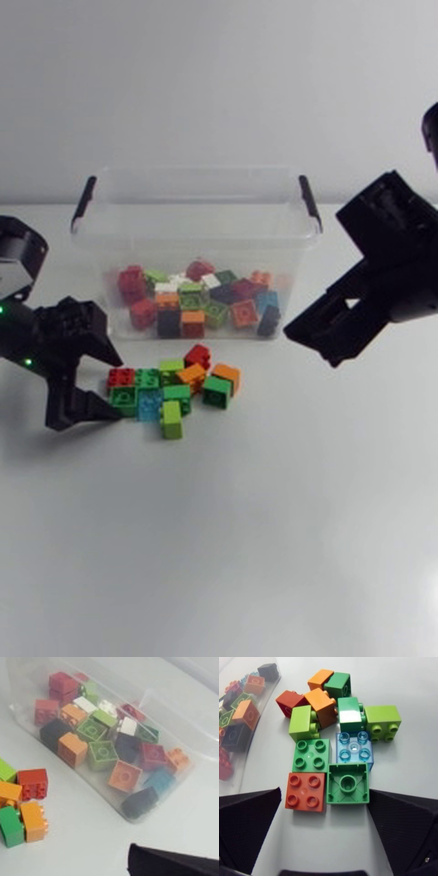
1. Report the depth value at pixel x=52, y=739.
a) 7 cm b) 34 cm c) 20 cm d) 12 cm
b) 34 cm
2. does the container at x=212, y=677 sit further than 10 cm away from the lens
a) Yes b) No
a) Yes
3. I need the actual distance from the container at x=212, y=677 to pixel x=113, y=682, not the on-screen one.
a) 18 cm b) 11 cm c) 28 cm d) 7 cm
a) 18 cm
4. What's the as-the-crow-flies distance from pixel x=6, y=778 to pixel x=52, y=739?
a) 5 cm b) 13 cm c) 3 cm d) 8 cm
d) 8 cm
